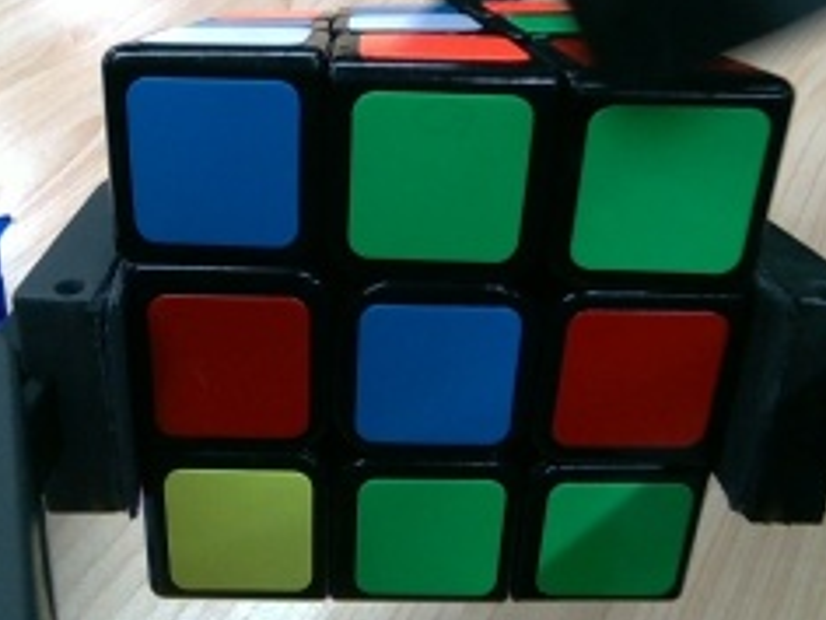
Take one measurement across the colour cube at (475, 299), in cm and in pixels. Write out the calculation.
Actual span ≈ 6.2 cm
Opposite edges: (124, 299), (750, 299)
Span in pixels = 750 − 124 = 626 px
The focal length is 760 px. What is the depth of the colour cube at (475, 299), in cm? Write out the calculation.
Depth = focal length × actual span / span in pixels = 760 × 6.2 / 626 = 7.5 cm
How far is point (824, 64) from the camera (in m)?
0.302
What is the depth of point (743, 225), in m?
0.071
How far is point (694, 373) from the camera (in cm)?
7.6
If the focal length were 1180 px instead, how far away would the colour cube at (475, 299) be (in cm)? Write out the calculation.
Depth = focal length × actual span / span in pixels = 1180 × 6.2 / 626 = 11.7 cm
